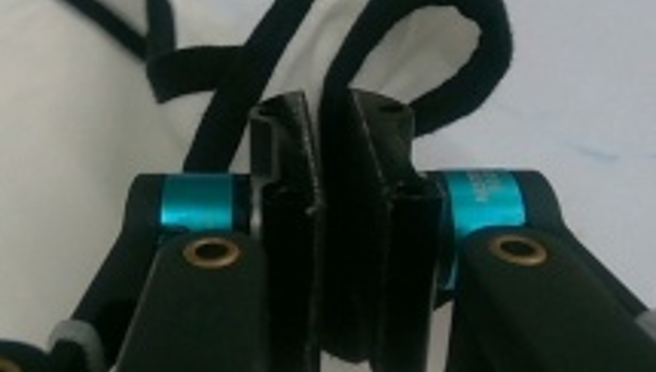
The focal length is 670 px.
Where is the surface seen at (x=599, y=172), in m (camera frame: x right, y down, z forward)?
(0.071, -0.004, 0.183)

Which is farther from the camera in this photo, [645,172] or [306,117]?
[645,172]

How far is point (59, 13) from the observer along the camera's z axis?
19.2cm

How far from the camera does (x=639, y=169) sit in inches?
7.31

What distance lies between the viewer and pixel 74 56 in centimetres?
18.2

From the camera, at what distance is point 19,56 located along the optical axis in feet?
0.59

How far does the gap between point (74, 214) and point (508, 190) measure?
0.10 metres

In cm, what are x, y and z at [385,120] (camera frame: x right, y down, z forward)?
(0.8, -0.9, 9.4)

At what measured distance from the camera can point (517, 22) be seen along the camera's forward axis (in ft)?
0.71

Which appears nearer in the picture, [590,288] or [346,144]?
[590,288]

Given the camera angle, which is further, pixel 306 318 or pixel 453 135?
pixel 453 135

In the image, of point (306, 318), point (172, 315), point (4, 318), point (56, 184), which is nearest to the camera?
point (172, 315)

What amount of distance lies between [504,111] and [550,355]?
14.0 centimetres

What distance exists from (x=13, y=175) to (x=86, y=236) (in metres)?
0.03

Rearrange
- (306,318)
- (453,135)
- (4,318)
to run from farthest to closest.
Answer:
(453,135), (4,318), (306,318)

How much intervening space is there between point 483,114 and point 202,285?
0.14 m

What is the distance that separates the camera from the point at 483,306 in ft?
0.23

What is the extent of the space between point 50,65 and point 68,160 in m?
0.04

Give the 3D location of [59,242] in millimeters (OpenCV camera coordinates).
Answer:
(-61, 13, 147)

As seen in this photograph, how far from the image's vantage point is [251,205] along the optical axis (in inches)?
3.37

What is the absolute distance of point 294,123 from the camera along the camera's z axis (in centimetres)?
9.5

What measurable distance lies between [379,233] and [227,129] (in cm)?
4.2

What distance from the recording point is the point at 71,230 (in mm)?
149
